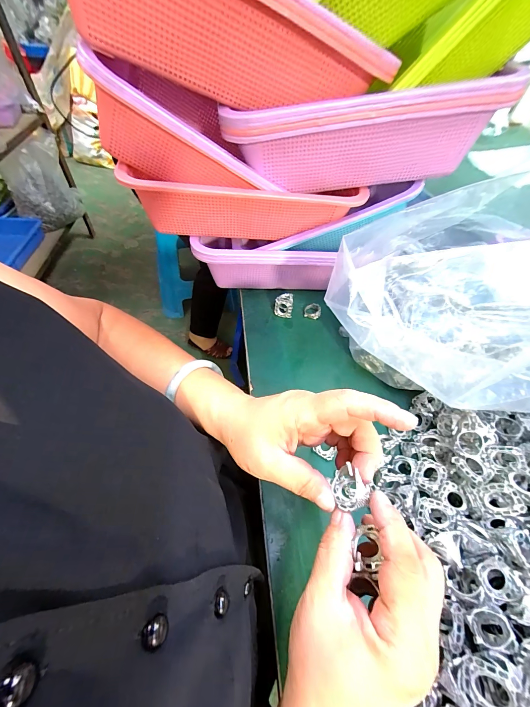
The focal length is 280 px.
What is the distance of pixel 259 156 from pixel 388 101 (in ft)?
0.419

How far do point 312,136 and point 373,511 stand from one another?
0.335m

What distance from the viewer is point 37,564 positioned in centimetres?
10.1

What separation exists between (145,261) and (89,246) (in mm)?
363

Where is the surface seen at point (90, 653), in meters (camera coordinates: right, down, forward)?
(-0.062, 0.107, 0.101)

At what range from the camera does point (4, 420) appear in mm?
121

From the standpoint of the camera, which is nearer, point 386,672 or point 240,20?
point 386,672

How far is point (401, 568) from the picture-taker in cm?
14.8

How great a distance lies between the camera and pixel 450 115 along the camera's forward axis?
0.919 feet

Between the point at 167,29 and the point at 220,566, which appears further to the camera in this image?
the point at 167,29

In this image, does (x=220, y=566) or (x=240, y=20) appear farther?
(x=240, y=20)

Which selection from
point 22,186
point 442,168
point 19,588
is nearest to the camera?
point 19,588

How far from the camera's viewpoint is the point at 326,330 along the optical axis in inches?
16.74

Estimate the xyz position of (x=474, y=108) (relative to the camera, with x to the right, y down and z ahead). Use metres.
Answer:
(0.204, -0.238, 0.276)

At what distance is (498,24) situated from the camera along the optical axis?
25.3 cm

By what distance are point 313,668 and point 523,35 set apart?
1.733ft

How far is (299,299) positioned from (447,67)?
29.0 centimetres

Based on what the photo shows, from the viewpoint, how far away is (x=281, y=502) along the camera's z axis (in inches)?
11.19

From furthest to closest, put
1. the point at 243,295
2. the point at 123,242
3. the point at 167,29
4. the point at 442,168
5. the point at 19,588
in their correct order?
the point at 123,242 → the point at 243,295 → the point at 442,168 → the point at 167,29 → the point at 19,588

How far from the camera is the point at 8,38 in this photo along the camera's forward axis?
3.127 feet

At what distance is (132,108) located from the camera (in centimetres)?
25.6

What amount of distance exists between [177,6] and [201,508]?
345mm

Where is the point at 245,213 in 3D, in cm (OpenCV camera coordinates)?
(-2.4, -17.3, 35.0)
